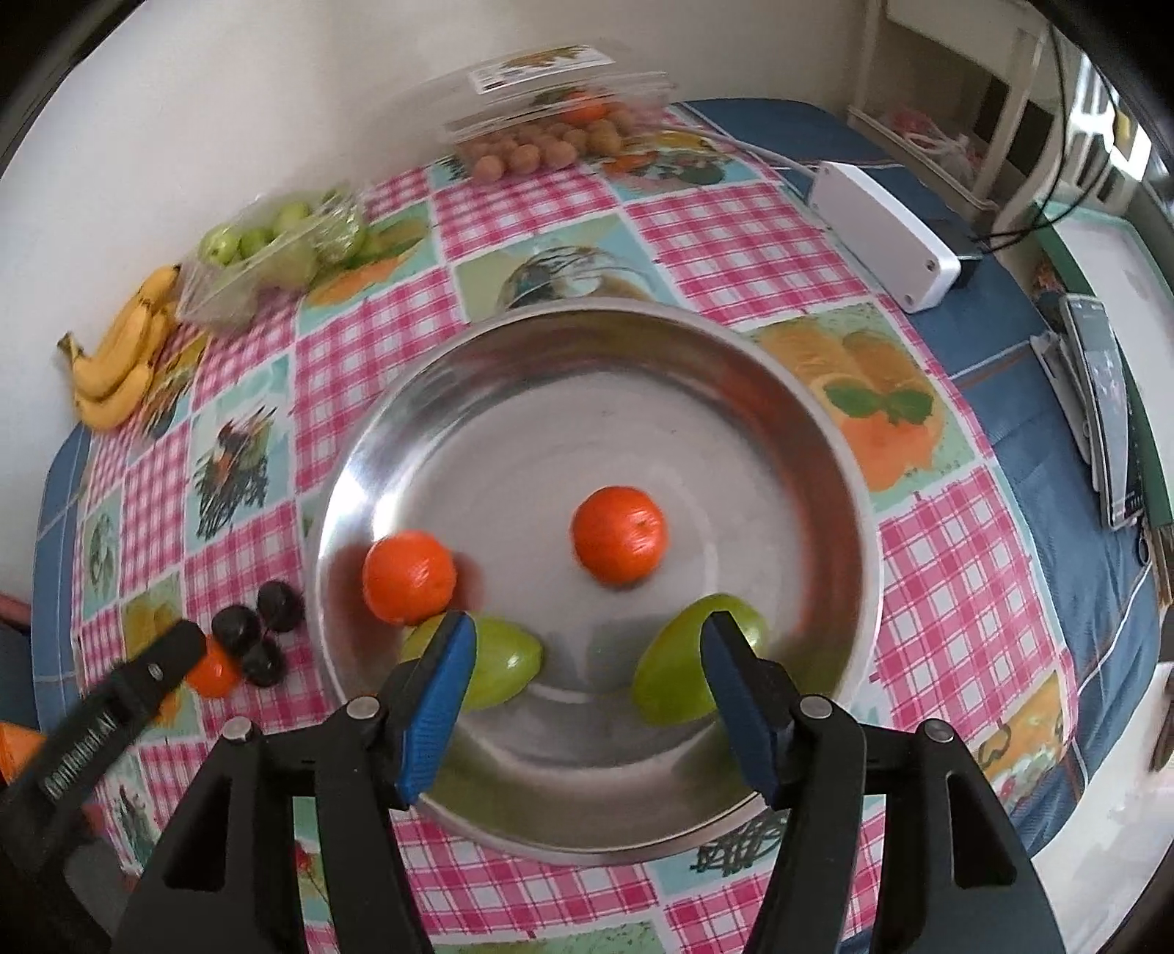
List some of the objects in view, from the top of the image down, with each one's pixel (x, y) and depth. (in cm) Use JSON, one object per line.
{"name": "brown round fruit", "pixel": [624, 120], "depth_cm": 26.6}
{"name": "brown round fruit", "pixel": [607, 142], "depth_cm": 27.0}
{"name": "brown round fruit", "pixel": [558, 154], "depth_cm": 27.2}
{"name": "brown round fruit", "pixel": [525, 159], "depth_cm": 27.3}
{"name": "brown round fruit", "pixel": [489, 169], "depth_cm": 27.5}
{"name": "green fruit", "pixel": [291, 214], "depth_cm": 27.1}
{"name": "green fruit", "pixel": [253, 240], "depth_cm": 27.5}
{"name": "clear green fruit container", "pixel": [284, 241], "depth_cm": 22.7}
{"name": "white power strip", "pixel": [911, 263], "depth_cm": 18.7}
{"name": "green fruit", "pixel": [293, 267], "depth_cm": 24.9}
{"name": "large metal bowl", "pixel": [489, 444], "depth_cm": 20.8}
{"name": "brown round fruit", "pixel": [619, 535], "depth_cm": 15.9}
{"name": "green fruit", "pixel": [508, 657], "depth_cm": 15.3}
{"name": "green fruit", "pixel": [670, 686], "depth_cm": 14.2}

